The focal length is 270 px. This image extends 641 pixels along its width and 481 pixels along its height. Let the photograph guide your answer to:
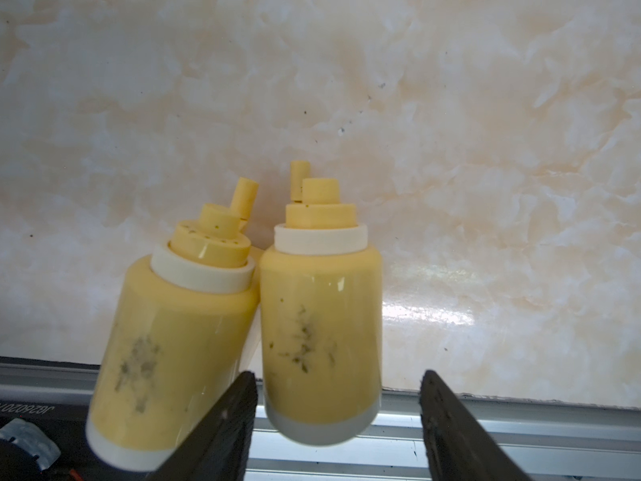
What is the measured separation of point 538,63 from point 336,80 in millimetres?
117

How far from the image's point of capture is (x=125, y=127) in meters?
0.160

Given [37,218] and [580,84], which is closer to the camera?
[580,84]

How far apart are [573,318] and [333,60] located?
215mm

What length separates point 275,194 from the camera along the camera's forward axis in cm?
16.2

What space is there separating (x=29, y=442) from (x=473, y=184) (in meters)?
0.307

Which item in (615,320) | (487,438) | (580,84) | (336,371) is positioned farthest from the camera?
(615,320)

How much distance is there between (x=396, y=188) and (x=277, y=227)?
9.0 cm

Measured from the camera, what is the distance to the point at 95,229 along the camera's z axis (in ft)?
0.557

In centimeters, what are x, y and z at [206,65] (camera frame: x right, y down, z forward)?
(-6.2, -9.1, 15.3)

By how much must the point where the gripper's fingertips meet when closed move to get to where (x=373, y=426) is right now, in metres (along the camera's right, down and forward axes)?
(0.030, 0.071, 0.090)

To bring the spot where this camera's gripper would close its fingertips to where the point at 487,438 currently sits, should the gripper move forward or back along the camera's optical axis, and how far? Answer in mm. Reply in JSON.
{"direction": "back", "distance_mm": 32}

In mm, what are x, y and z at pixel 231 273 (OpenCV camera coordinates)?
(-30, 11, 96)

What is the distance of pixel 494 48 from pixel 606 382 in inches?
8.69

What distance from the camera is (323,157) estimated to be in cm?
15.8

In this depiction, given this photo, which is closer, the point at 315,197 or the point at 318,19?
the point at 315,197

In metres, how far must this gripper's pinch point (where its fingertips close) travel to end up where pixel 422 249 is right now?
0.099

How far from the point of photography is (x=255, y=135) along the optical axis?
0.157 m

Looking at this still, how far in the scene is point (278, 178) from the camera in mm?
161

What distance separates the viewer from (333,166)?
6.23 inches

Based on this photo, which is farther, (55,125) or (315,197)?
(55,125)

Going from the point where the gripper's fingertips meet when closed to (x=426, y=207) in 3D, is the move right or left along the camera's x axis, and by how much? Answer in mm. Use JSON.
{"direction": "right", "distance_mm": 58}

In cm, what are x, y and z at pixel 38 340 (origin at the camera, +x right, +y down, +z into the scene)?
(-17.4, 5.8, 18.3)

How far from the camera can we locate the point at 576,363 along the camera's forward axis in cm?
17.3

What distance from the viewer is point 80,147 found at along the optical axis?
16.3 cm

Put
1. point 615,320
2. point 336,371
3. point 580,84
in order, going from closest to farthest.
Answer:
point 336,371, point 580,84, point 615,320

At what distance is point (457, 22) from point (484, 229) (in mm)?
112
